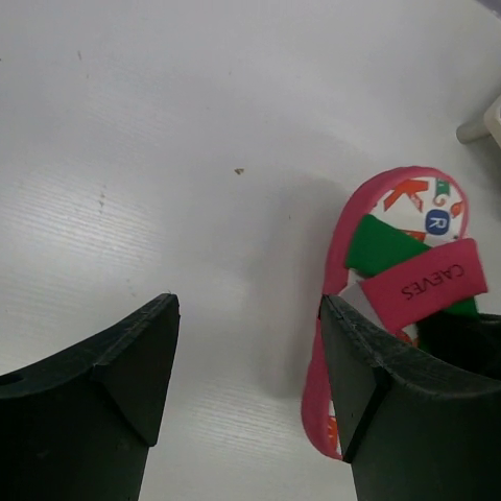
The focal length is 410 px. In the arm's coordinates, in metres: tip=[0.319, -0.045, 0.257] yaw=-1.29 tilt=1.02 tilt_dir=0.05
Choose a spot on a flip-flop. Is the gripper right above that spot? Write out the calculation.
Flip-flop: at (419, 200)
Spot straight below the gripper: (169, 296)
Error right in the image: about 0.177 m
Error up in the image: about 0.074 m
Image right, in the arm's axes = (cos(yaw), sin(yaw)) = (cos(-1.29), sin(-1.29)) = (0.277, -0.961)
Image up, in the arm's axes = (-sin(yaw), cos(yaw)) = (0.961, 0.277)
Move = error right * image right + error up * image up = 0.177 * (0.277, -0.961) + 0.074 * (0.961, 0.277) = (0.120, -0.150) m
Goal = tip + move = (0.319, -0.045) + (0.120, -0.150) = (0.439, -0.195) m
Distance to move = sqrt(0.120^2 + (-0.150)^2) = 0.192 m
Lined up (within 0.02 m)? 0.192 >= 0.02, so no
